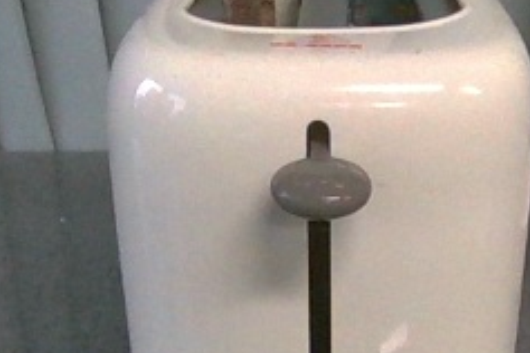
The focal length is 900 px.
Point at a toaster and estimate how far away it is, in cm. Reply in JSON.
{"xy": [323, 175], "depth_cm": 21.0}
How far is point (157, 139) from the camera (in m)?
0.234
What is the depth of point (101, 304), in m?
0.434
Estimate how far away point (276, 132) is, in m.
0.226
